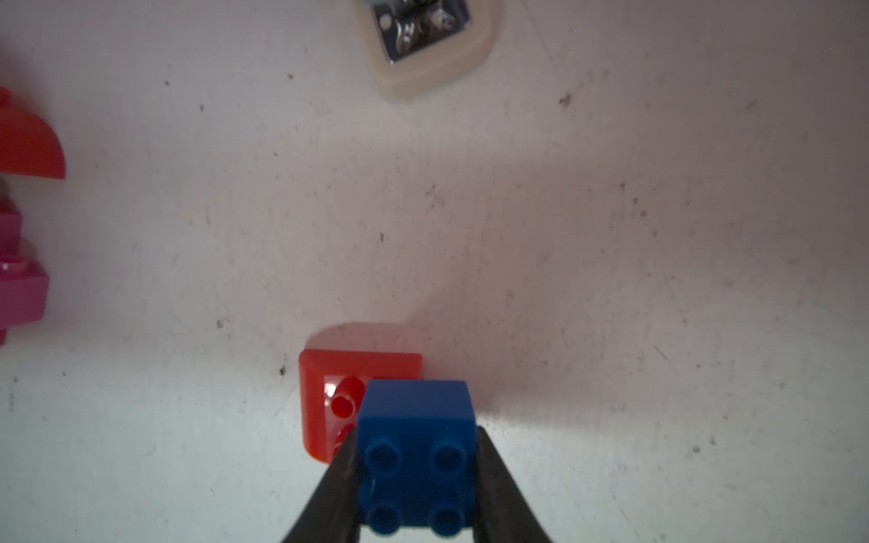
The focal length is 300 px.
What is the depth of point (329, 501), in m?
0.067
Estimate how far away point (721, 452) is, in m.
0.114
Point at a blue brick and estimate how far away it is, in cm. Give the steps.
Position in the image: (414, 423)
Edges: (358, 456), (475, 459)
Span in pixels = sqrt((475 - 358)^2 + (459 - 456)^2) = 117 px
Physical span: about 3.0 cm
Depth = focal length * physical span / span in pixels = 300 * 3.0 / 117 = 7.7 cm
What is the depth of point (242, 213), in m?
0.117
